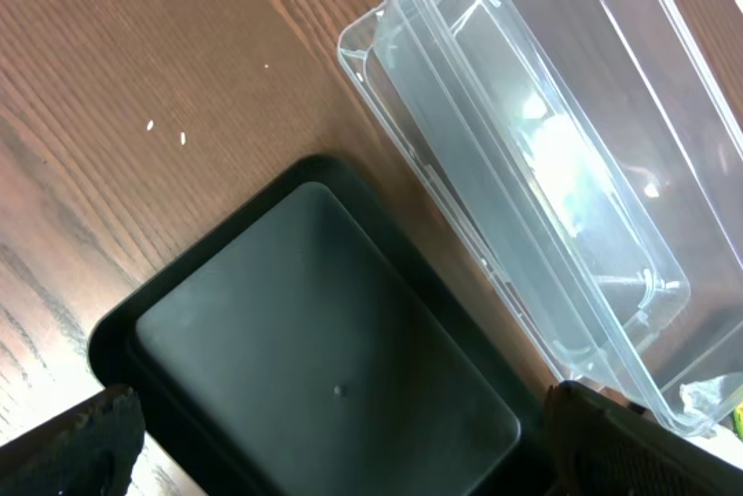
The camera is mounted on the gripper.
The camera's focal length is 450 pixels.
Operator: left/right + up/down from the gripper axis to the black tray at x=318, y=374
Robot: 1.5 centimetres left, 13.7 centimetres down
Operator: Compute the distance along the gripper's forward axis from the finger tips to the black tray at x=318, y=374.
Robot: 16.3 centimetres
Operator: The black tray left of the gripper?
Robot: yes
